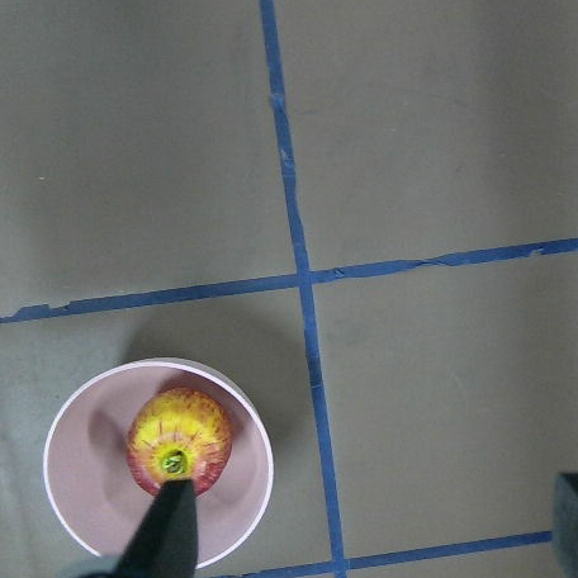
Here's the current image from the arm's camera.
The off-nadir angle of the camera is 11°.
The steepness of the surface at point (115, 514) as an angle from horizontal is 74°.
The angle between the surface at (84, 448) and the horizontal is 60°.
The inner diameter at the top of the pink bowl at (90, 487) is 144 mm.
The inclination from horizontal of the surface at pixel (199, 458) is 13°.
